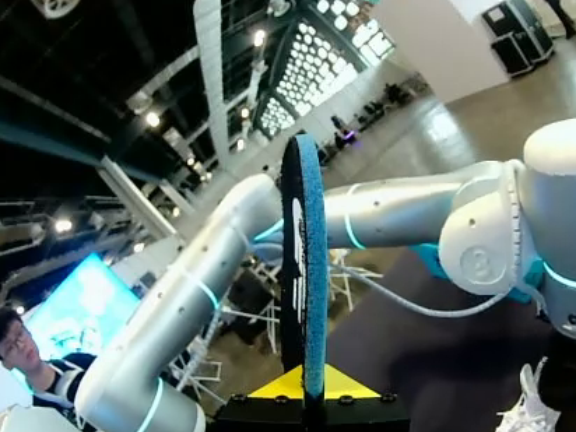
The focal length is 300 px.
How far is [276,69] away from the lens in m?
7.708

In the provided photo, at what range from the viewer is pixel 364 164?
19.933 ft

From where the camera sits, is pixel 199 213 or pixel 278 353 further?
pixel 199 213

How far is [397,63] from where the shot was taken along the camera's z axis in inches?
241.32

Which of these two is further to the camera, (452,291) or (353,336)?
(353,336)

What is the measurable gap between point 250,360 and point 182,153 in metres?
6.077

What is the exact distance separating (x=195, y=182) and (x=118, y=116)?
116.28 inches

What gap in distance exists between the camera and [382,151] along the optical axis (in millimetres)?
5796

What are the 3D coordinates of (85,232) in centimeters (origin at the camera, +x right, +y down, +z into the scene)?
(-499.4, 21.1, 602.6)

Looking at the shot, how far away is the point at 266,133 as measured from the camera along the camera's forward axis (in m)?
7.846

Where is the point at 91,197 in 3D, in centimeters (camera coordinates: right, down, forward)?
(-465.6, -60.0, 586.7)

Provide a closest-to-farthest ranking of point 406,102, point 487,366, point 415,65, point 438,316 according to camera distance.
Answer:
point 487,366 → point 438,316 → point 415,65 → point 406,102

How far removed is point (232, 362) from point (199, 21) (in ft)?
18.003

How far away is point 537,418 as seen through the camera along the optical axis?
8.50 inches

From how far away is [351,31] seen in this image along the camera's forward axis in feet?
20.214

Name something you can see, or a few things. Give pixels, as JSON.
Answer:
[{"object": "insole", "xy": [304, 263]}]

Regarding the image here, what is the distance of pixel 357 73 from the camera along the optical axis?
6884mm

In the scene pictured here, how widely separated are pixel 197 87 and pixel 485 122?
6126 mm
